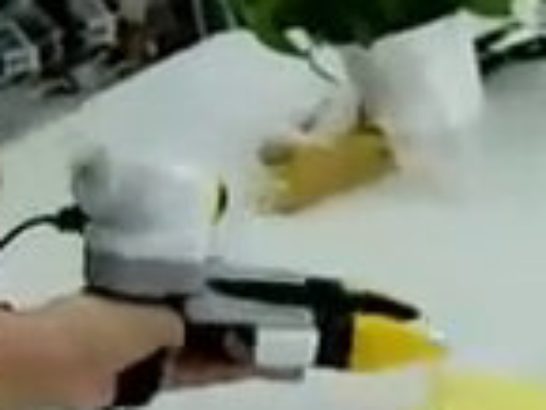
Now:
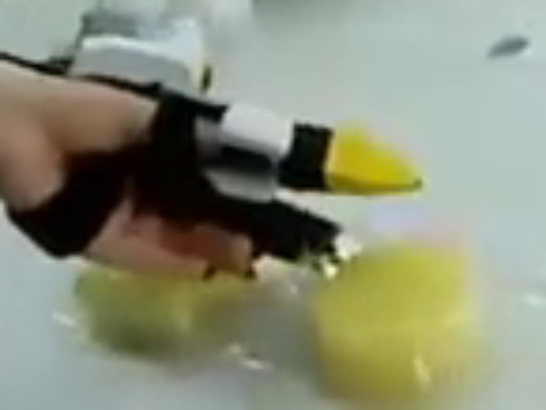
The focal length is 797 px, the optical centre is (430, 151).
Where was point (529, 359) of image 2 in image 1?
out of view
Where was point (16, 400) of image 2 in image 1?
out of view
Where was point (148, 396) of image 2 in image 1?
out of view
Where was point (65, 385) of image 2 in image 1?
out of view
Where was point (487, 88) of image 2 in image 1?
out of view
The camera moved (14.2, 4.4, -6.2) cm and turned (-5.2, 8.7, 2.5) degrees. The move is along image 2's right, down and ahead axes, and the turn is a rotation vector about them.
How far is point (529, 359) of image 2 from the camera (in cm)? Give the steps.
Match in image 1: out of view, so can't triangulate
Estimated depth ≈ 35.4 cm
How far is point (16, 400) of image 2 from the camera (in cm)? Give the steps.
Match in image 1: out of view, so can't triangulate
Estimated depth ≈ 42.0 cm
